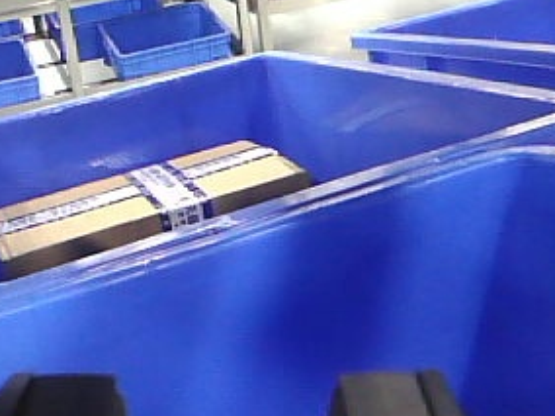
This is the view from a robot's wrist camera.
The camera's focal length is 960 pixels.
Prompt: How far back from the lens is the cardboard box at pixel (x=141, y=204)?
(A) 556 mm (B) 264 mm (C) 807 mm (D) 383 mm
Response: (C) 807 mm

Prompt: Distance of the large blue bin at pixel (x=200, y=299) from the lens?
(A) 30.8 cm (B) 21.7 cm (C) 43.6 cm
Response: (C) 43.6 cm

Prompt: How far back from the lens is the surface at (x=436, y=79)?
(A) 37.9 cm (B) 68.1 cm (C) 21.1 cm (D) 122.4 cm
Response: (B) 68.1 cm

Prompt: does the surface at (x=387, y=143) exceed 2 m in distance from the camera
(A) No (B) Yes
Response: (A) No

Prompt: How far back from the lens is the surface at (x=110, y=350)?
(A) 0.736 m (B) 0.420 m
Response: (B) 0.420 m

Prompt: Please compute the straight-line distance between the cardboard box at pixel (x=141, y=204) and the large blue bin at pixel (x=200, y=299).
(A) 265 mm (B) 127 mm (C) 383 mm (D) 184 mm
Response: (C) 383 mm

